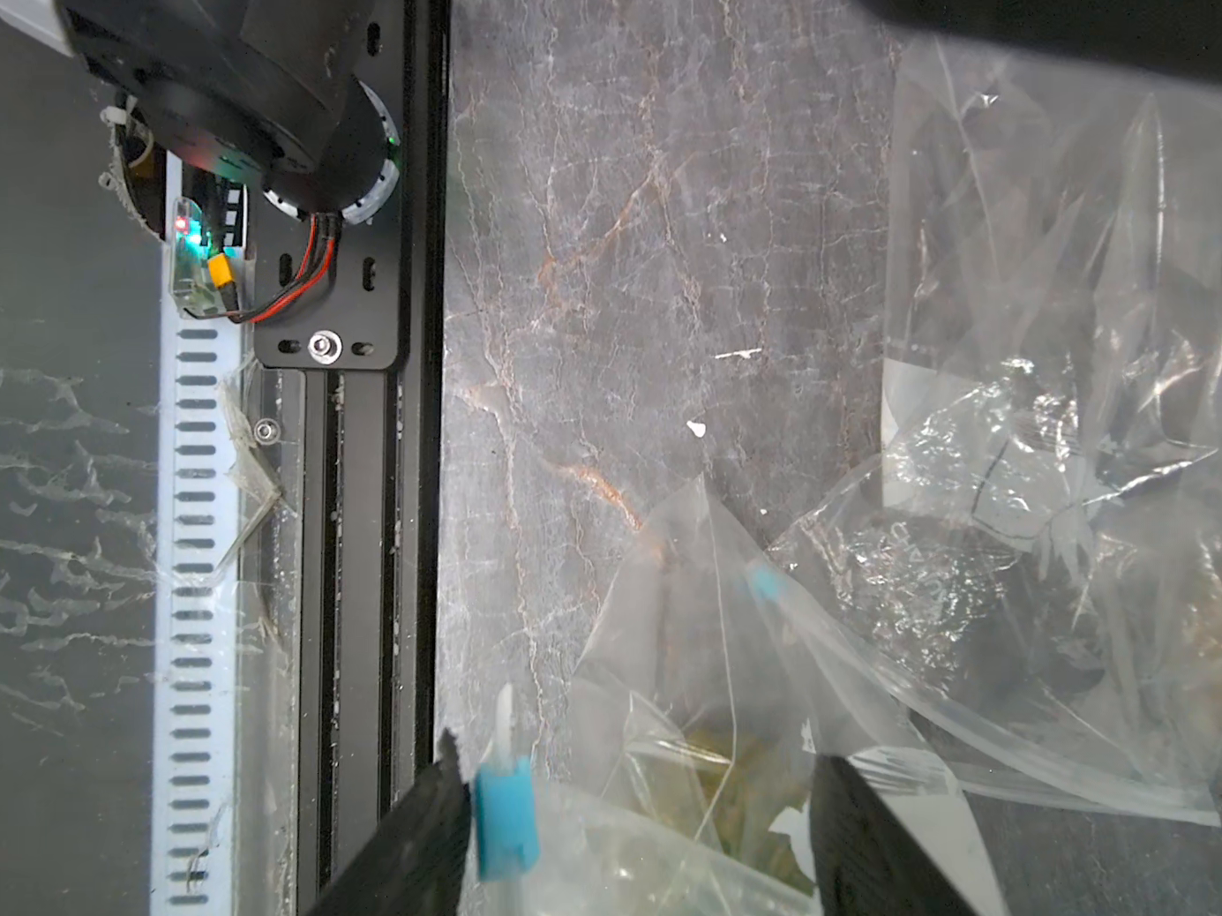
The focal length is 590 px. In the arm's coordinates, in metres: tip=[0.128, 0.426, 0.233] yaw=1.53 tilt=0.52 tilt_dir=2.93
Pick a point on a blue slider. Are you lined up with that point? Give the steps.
Blue slider: at (505, 815)
Spot straight below the gripper: (605, 571)
Error right in the image: about -0.023 m
Error up in the image: about -0.005 m
Image right, in the arm's axes = (cos(yaw), sin(yaw)) = (cos(1.53), sin(1.53)) = (0.041, 0.999)
Image up, in the arm's axes = (-sin(yaw), cos(yaw)) = (-0.999, 0.041)
Move = error right * image right + error up * image up = -0.023 * (0.041, 0.999) + (-0.005) * (-0.999, 0.041) = (0.004, -0.023) m
New position = tip + move = (0.128, 0.426) + (0.004, -0.023) = (0.132, 0.403) m
Distance to move = sqrt(0.004^2 + (-0.023)^2) = 0.023 m
Lined up (within 0.02 m)? 0.023 >= 0.02, so no
